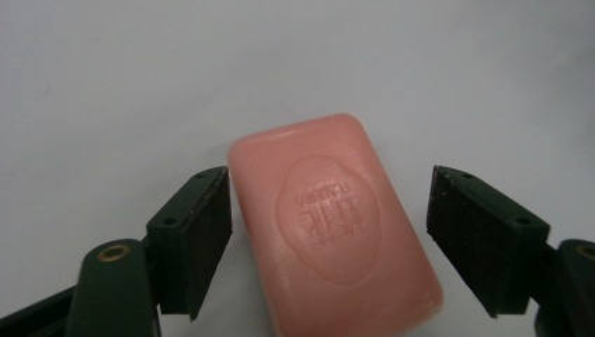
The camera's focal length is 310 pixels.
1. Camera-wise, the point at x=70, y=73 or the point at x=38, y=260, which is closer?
The point at x=38, y=260.
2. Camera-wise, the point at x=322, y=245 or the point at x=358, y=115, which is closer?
The point at x=322, y=245.
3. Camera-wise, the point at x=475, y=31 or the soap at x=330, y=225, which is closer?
The soap at x=330, y=225.
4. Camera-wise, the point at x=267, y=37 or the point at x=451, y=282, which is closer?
The point at x=451, y=282.
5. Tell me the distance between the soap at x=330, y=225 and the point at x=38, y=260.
About 11.1cm.
